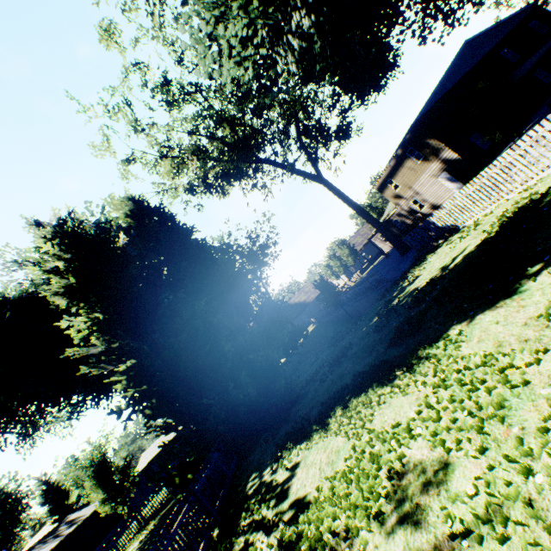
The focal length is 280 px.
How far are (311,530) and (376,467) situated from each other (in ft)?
4.71

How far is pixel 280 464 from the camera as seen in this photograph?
7.33m

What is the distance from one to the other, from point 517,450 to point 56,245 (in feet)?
52.5

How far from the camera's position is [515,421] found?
2.87 metres

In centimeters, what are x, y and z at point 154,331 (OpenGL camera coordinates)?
(-590, -275, -1345)

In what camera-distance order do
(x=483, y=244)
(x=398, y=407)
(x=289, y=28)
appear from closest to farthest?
(x=398, y=407) < (x=483, y=244) < (x=289, y=28)

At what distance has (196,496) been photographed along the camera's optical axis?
780cm

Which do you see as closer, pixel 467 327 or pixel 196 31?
pixel 467 327

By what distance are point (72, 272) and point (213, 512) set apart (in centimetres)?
1158

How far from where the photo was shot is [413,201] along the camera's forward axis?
109 ft

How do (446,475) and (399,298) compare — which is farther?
(399,298)

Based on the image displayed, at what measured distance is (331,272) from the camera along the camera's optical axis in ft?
205

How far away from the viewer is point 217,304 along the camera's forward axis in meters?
25.1

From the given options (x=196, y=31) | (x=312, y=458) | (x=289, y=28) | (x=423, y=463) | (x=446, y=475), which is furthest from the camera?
(x=196, y=31)

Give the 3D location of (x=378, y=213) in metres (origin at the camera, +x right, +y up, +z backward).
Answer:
(19.62, 11.74, -52.53)

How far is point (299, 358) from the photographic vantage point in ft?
97.8

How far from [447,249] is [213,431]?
40.3ft

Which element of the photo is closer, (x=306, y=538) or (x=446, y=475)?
(x=446, y=475)

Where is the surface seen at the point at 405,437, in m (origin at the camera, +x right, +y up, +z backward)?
(1.93, -2.40, -4.08)

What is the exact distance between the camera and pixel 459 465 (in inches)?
118

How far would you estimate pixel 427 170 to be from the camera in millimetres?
26531

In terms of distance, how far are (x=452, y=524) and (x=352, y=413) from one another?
3712mm

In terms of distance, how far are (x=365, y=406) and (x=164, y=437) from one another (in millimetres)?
64481
